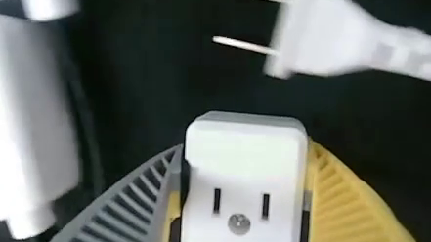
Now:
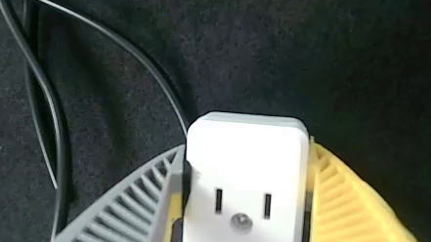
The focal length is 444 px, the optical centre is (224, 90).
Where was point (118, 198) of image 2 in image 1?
on the gripper
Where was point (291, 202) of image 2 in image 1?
moved
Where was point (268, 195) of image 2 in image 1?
moved
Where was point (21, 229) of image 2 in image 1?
out of view
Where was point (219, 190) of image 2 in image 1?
moved
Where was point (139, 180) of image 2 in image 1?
on the gripper
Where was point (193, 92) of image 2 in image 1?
out of view
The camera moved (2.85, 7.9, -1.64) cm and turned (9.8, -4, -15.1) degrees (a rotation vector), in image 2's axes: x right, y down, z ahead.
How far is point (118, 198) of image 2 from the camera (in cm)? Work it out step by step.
Same point in image 1: it moves with the camera, so can't triangulate
Depth by eye ≈ 10.2 cm
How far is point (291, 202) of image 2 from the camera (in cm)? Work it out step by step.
Same point in image 1: it moved, so can't triangulate
Depth by eye ≈ 11.0 cm
